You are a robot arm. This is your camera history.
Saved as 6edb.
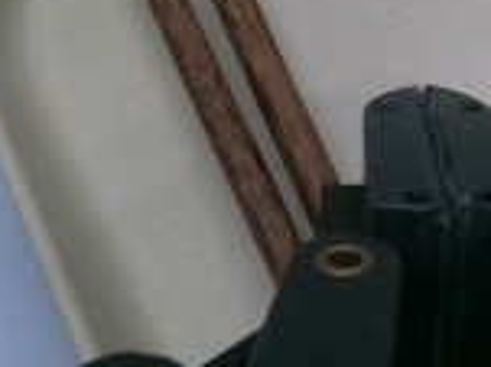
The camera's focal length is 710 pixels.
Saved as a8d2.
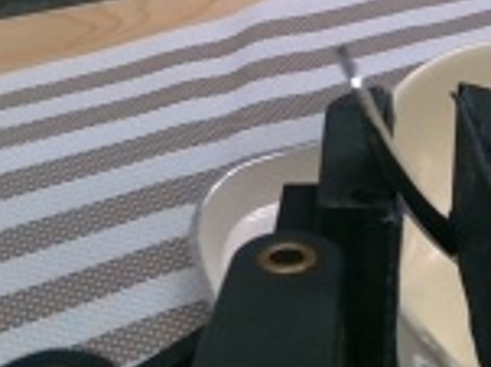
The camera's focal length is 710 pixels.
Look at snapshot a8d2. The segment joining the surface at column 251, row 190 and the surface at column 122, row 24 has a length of 13cm.
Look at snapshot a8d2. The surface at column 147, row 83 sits 28cm from the camera.
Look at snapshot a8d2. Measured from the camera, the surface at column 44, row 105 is 27cm away.
